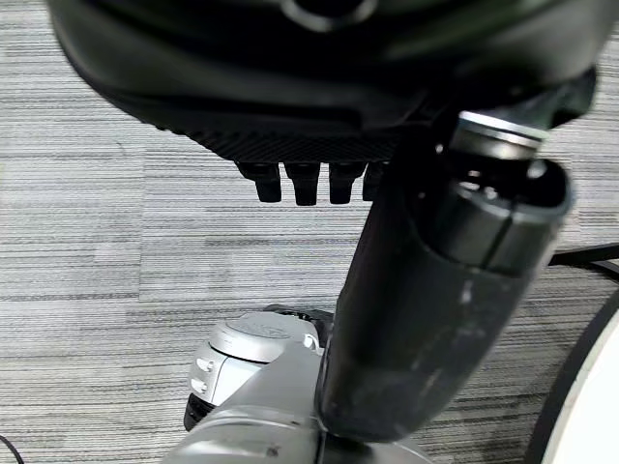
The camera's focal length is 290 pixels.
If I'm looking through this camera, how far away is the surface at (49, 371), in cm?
56.2 centimetres
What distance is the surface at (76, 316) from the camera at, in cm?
57.6 centimetres
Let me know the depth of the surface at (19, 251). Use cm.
57.9 centimetres
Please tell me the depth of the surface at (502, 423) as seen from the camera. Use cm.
62.8 centimetres
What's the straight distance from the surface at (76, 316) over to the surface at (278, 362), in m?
0.603 metres
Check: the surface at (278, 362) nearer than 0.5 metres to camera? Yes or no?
Yes
